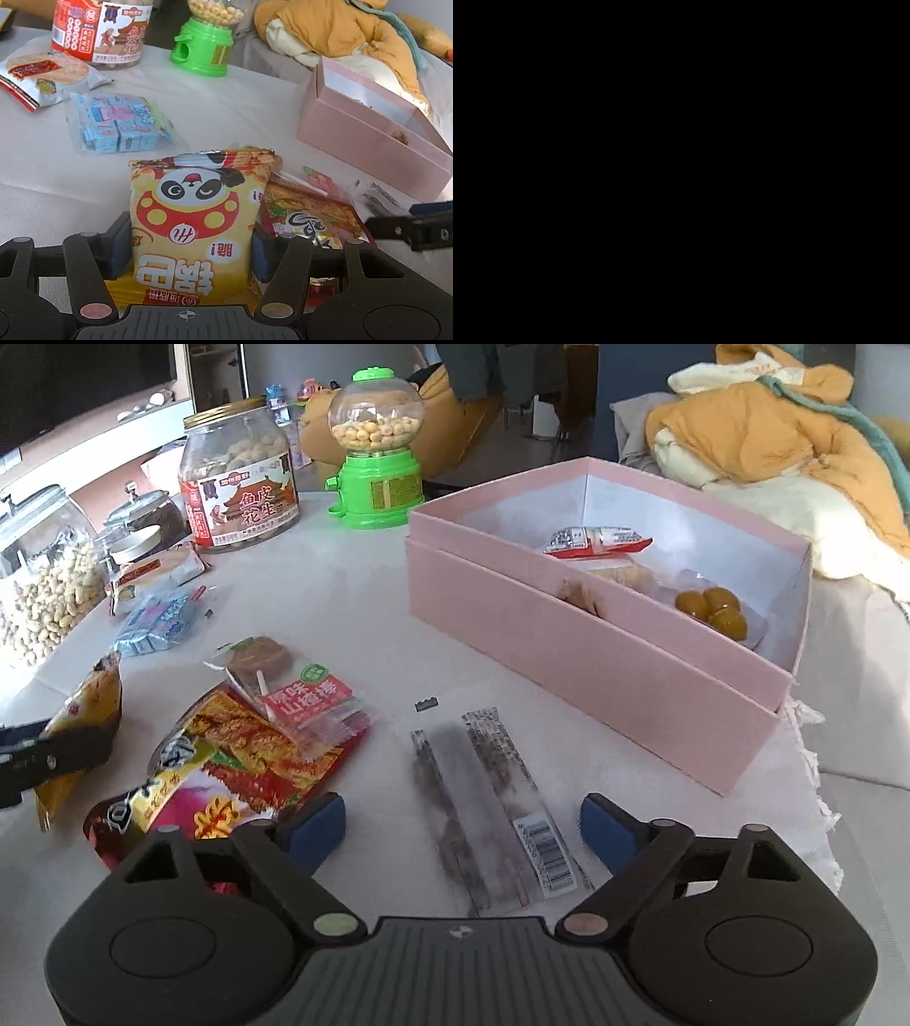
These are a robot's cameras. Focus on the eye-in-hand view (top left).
At full length, the blue candy bag at pixel (119,123) measures close to 8.7 cm.
From the lens, the orange quilt at pixel (349,15) is about 93.7 cm away.
Depth-wise, of the red label at pixel (103,12) and the yellow panda snack bag at pixel (193,217), the nearer is the yellow panda snack bag.
The distance from the camera to the rice cracker packet at pixel (42,78) is 23.5 cm.
